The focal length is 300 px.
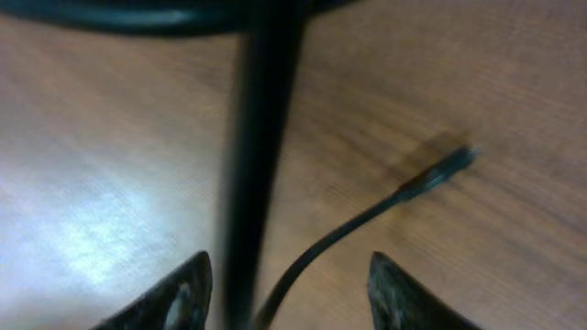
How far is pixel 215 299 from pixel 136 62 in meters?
0.202

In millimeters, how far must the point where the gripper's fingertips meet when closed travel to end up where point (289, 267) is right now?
86

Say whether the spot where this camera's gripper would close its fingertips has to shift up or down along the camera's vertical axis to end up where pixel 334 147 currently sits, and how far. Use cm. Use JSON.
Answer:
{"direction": "up", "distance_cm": 4.5}

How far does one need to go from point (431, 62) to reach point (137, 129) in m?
0.217

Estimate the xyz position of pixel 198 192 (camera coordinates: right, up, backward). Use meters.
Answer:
(-0.064, -0.020, -0.207)

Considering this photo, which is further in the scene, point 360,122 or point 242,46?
point 242,46

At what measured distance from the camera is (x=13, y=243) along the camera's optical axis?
0.850ft

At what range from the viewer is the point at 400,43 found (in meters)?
0.180

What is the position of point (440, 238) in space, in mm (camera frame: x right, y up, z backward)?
(78, -39, -154)

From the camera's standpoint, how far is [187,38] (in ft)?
0.779

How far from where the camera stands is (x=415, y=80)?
17.4 centimetres

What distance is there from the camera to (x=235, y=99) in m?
0.212

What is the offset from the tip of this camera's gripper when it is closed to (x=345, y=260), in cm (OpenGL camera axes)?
(3.1, -2.0, -7.3)

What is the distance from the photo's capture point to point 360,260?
165 millimetres

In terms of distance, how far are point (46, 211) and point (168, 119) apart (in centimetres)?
14.0

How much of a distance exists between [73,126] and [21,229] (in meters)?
0.101

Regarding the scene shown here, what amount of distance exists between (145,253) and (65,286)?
0.265 feet

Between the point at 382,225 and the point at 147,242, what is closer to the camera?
the point at 382,225

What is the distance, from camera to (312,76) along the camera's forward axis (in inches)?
7.69

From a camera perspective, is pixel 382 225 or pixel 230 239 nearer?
pixel 382 225

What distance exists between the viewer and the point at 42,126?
0.276 meters

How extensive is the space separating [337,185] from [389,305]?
0.102 metres

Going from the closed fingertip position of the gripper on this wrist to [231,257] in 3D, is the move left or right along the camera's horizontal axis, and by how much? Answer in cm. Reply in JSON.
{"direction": "left", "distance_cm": 3.8}

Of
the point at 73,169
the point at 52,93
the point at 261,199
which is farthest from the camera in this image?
the point at 52,93

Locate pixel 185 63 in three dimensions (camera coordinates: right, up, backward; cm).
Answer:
(-8.3, 7.9, -23.3)

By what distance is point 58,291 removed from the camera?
232mm

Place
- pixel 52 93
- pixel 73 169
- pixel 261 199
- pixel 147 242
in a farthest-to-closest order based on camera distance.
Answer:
pixel 52 93
pixel 73 169
pixel 147 242
pixel 261 199
